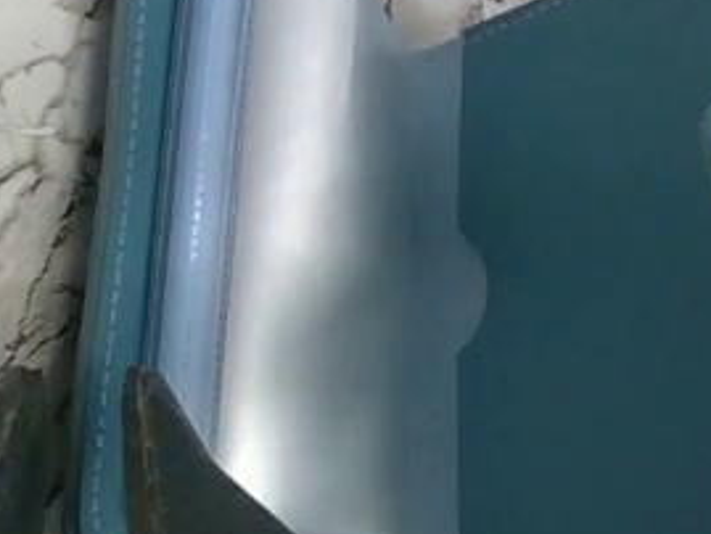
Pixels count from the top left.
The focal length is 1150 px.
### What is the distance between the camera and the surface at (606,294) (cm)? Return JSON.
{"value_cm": 18.8}

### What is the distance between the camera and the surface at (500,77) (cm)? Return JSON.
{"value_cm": 21.4}

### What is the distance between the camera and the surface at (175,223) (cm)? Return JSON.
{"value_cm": 16.9}

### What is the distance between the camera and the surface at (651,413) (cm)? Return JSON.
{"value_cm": 17.8}

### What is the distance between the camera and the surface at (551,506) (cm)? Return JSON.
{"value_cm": 18.6}

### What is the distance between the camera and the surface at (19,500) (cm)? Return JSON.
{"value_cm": 10.8}

